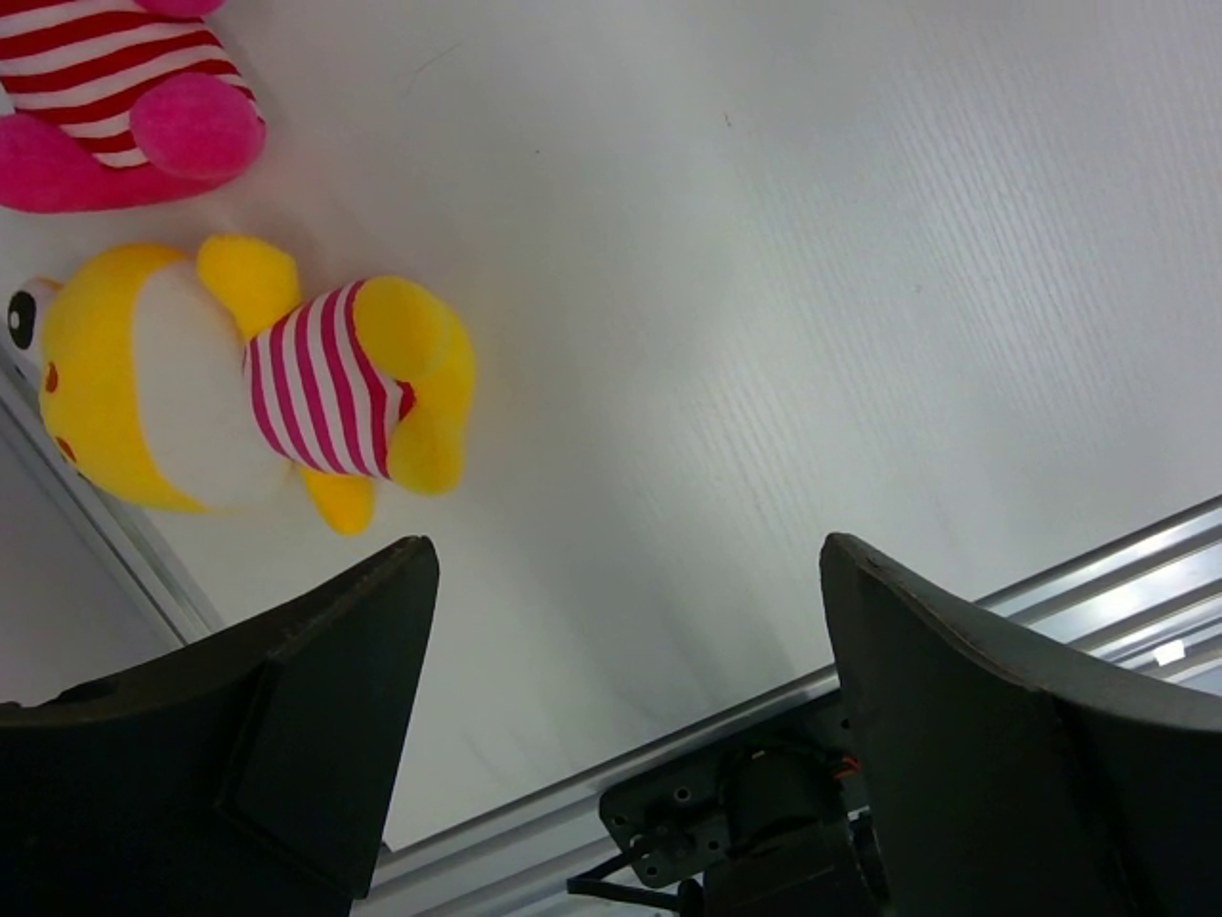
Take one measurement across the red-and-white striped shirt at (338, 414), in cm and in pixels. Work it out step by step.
True span ≈ 7.2 cm
Endpoints: (291, 314), (367, 475)
Span in the image = sqrt((367 - 291)^2 + (475 - 314)^2) = 178 px
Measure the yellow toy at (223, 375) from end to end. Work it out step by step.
True span ≈ 19.2 cm
Endpoints: (15, 348), (467, 407)
Span in the image = sqrt((467 - 15)^2 + (407 - 348)^2) = 456 px
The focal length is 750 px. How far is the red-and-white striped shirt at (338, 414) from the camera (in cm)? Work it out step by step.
Distance = focal length * true span / span in the image = 750 * 7.2 / 178 = 30.3 cm
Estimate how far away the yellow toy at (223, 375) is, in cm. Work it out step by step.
Distance = focal length * true span / span in the image = 750 * 19.2 / 456 = 31.6 cm
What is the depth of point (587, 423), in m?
0.370
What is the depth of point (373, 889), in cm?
45.3
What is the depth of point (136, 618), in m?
0.434
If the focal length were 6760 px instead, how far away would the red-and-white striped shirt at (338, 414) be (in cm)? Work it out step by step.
Distance = focal length * true span / span in the image = 6760 * 7.2 / 178 = 273.4 cm
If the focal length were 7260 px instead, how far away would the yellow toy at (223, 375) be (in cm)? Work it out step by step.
Distance = focal length * true span / span in the image = 7260 * 19.2 / 456 = 305.7 cm
